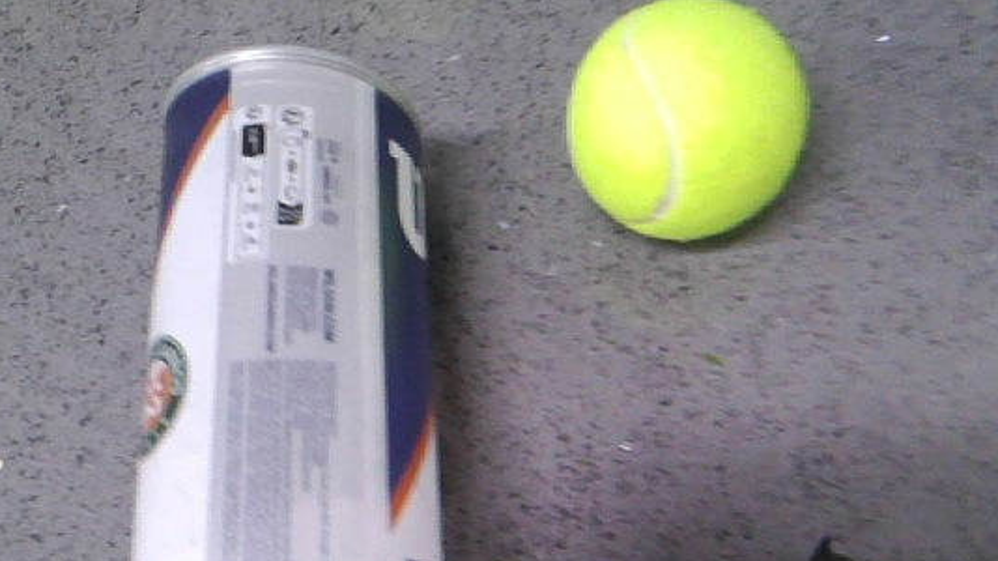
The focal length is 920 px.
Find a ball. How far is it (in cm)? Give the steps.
Position in the image: (688, 105)
Edge pixels: (603, 33), (771, 201)
Size in pixels = √((771 − 603)² + (201 − 33)²) = 238 px
Real size ≈ 6.7 cm
Depth = focal length × real size / size in pixels = 920 × 6.7 / 238 = 25.9 cm
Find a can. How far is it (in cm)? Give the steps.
Position in the image: (290, 459)
Edge pixels: (141, 461), (434, 445)
Size in pixels = √((434 − 141)² + (461 − 445)²) = 293 px
Real size ≈ 6.9 cm
Depth = focal length × real size / size in pixels = 920 × 6.9 / 293 = 21.7 cm
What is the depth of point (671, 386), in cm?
27.2
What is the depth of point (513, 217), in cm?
30.3
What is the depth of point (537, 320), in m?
0.287
